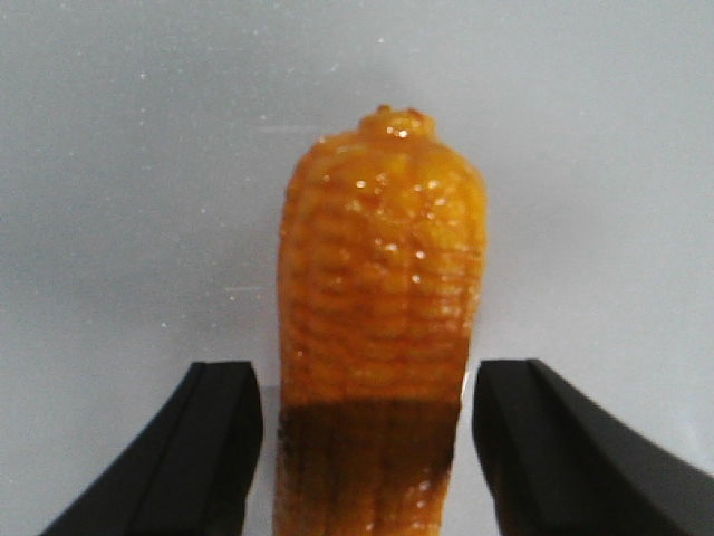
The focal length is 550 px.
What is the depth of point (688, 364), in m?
0.153
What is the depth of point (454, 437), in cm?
11.0
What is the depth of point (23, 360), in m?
0.143
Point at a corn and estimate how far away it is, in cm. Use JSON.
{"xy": [383, 231], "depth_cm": 9.7}
